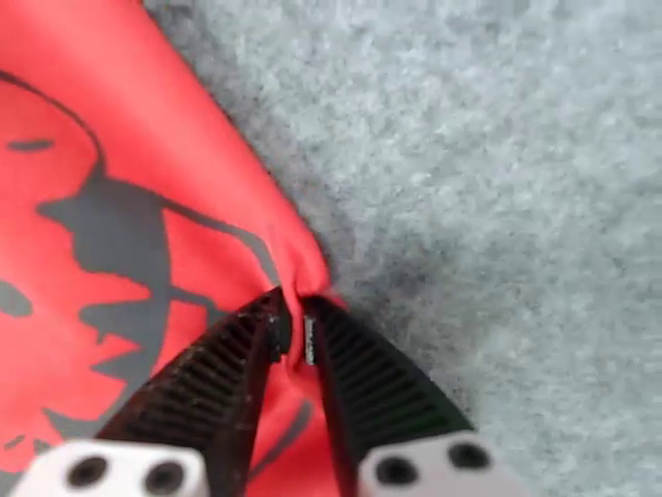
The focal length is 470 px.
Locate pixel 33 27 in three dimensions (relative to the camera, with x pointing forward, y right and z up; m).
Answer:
(0.092, -0.057, 0.042)

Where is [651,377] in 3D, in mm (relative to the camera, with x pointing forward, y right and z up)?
(136, 95, -39)

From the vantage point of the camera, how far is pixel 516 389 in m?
0.14

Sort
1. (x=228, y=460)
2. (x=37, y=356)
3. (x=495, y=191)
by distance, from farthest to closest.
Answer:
(x=37, y=356), (x=495, y=191), (x=228, y=460)

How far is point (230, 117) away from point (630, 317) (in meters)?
0.12

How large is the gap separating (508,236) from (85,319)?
115 mm

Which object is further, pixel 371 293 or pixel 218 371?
pixel 371 293

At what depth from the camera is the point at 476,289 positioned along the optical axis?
126 mm

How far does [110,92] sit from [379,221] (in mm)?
67

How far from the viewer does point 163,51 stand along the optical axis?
95 millimetres

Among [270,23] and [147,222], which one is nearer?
[270,23]

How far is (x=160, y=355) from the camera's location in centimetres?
13.8

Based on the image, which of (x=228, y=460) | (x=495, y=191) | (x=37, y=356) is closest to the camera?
(x=228, y=460)

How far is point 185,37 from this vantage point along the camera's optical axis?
0.10 metres

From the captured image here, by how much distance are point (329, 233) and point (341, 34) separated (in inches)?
1.86

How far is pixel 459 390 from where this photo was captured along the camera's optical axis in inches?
5.72

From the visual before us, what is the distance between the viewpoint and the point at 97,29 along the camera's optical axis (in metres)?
0.09

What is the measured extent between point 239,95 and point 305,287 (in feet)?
0.16

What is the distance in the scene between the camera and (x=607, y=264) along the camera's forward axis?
120mm

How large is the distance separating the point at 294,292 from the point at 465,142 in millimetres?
55

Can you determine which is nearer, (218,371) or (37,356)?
(218,371)

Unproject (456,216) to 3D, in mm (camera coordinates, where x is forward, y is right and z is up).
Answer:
(116, 33, 6)

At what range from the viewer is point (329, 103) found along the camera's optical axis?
0.339 feet
